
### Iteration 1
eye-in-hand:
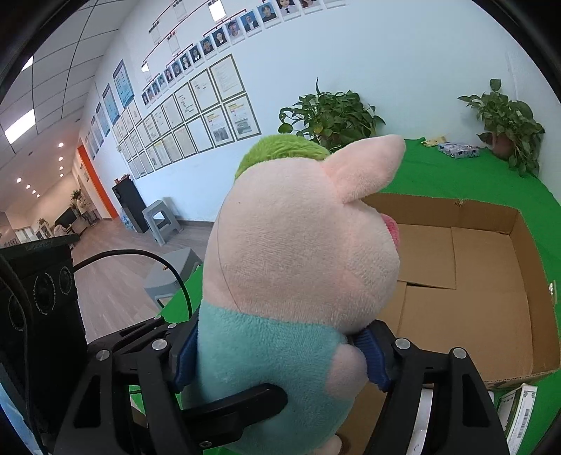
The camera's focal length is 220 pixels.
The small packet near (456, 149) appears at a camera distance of 0.70 meters.
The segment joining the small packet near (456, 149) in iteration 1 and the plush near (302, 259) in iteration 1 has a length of 1.13 meters.

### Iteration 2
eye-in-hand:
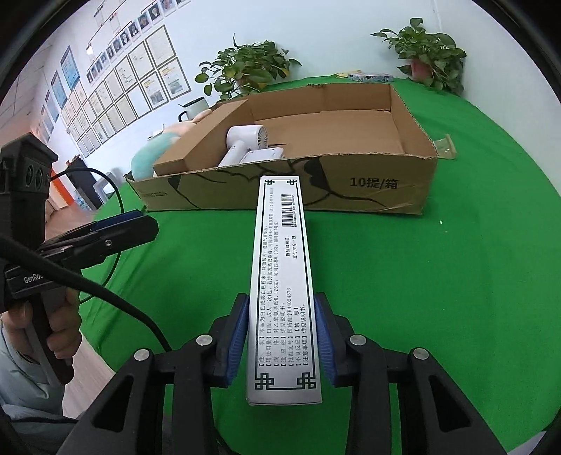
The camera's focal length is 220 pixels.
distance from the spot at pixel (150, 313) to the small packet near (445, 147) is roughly 0.52 meters
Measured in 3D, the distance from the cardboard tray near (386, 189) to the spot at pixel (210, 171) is 0.20 meters.
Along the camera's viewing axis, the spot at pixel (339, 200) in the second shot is 0.23 meters out.
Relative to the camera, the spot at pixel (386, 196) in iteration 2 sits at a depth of 0.21 meters.
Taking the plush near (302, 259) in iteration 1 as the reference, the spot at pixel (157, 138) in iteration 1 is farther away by 2.02 meters.
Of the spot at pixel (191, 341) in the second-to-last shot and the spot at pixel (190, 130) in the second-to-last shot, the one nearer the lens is the spot at pixel (191, 341) in the second-to-last shot.
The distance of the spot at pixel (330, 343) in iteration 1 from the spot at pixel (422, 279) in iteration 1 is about 0.35 meters.
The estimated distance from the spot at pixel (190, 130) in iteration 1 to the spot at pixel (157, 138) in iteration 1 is 0.67 meters.
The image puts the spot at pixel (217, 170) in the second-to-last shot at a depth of 2.02 meters.
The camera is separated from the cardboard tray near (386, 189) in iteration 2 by 0.20 meters.
